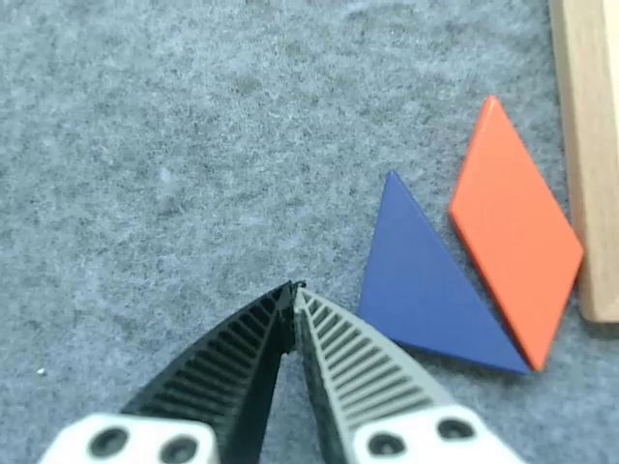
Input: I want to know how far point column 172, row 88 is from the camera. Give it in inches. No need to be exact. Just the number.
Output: 6
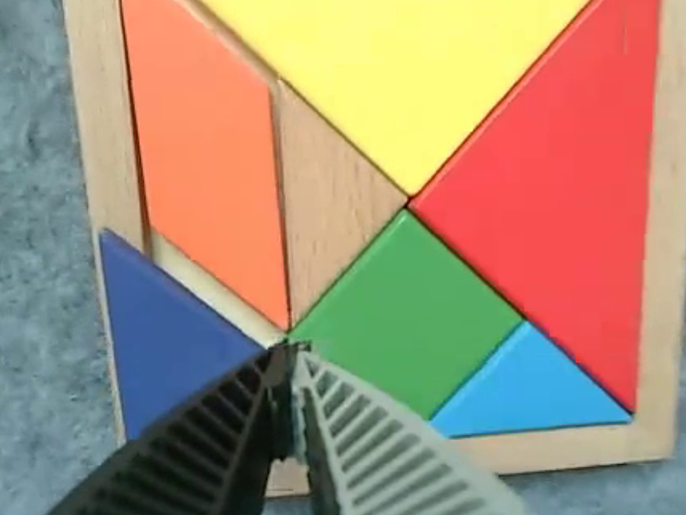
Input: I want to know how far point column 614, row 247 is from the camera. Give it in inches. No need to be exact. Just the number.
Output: 6
